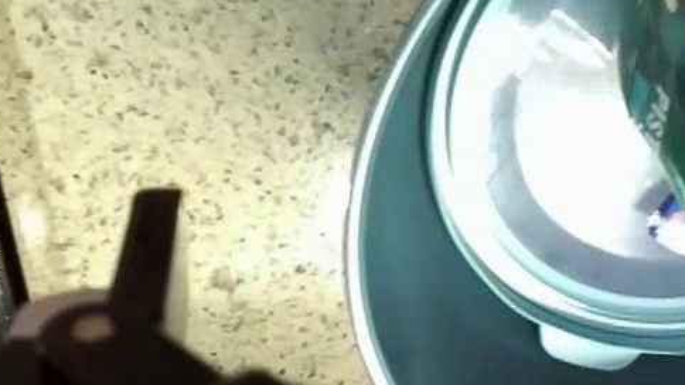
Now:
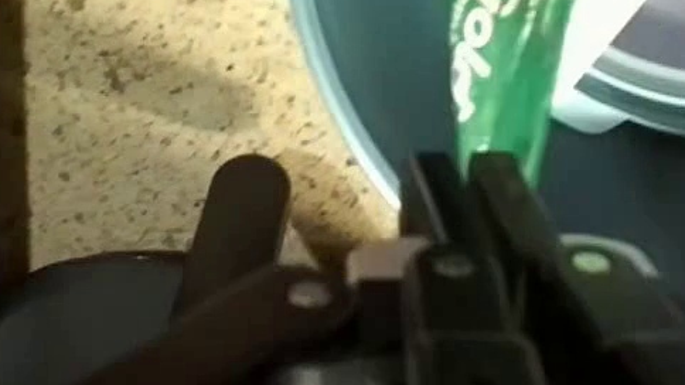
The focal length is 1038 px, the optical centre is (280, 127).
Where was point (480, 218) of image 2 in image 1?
on the gripper
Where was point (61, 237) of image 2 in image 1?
out of view
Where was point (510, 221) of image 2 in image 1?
on the gripper
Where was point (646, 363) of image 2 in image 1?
on the gripper
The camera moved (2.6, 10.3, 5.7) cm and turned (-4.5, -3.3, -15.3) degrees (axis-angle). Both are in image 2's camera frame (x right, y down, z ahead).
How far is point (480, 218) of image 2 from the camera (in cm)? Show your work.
Match in image 1: it moves with the camera, so can't triangulate
Depth by eye ≈ 14.9 cm
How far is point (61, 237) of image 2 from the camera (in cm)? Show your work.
Match in image 1: out of view, so can't triangulate
Depth by eye ≈ 50.2 cm
